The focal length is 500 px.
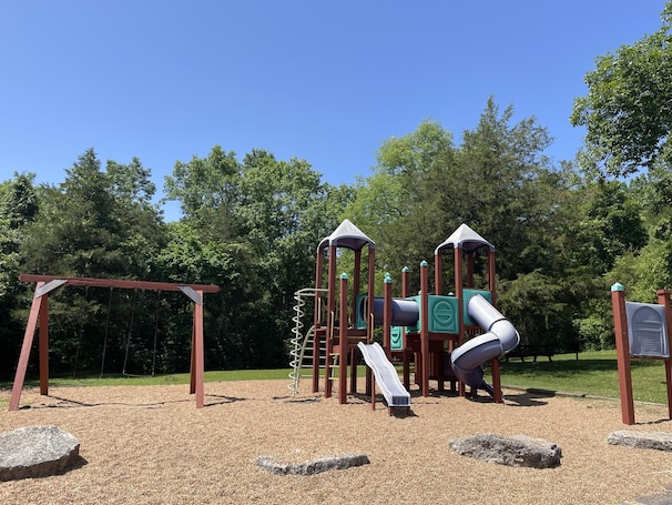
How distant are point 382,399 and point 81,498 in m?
7.85

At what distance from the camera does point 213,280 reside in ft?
84.6

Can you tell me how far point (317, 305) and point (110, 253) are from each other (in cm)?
1392

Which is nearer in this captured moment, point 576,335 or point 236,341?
point 236,341

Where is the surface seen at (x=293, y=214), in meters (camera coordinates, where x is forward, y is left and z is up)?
(34.15, 2.90, 2.57)

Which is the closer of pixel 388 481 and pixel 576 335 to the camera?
pixel 388 481

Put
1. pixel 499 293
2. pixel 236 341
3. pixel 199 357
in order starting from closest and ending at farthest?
pixel 199 357 → pixel 499 293 → pixel 236 341

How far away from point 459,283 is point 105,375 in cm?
1500

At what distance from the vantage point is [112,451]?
586cm

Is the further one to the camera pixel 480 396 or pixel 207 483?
pixel 480 396

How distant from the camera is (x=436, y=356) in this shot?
13.1 meters

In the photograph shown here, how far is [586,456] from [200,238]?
26.4m

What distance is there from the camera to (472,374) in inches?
452

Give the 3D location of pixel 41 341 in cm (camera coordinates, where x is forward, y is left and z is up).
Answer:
(1141, 667, -201)

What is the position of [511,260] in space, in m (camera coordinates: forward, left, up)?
(20.51, -7.21, -0.32)

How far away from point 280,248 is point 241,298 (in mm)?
4634

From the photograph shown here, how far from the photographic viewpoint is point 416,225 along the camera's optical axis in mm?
21260

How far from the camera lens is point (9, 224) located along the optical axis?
25.9 meters

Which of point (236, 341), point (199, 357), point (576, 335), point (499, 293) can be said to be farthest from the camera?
point (576, 335)

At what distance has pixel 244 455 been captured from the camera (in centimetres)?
574

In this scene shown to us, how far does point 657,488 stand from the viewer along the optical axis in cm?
492

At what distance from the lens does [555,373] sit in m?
18.4

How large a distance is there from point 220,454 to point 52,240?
19.6 m
